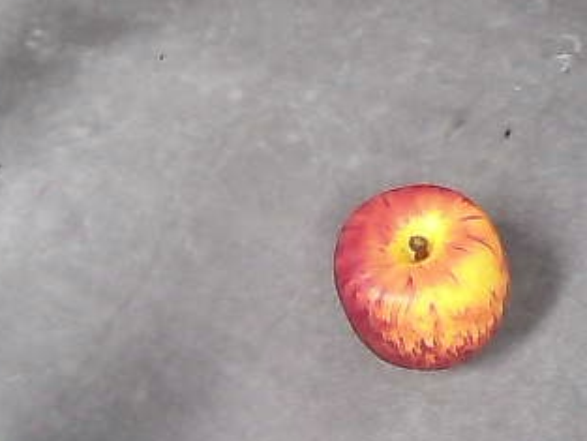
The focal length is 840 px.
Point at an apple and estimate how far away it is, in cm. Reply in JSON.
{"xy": [419, 263], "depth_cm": 33.1}
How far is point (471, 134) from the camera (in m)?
0.420
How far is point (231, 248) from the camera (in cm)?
43.9
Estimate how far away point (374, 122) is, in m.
0.442
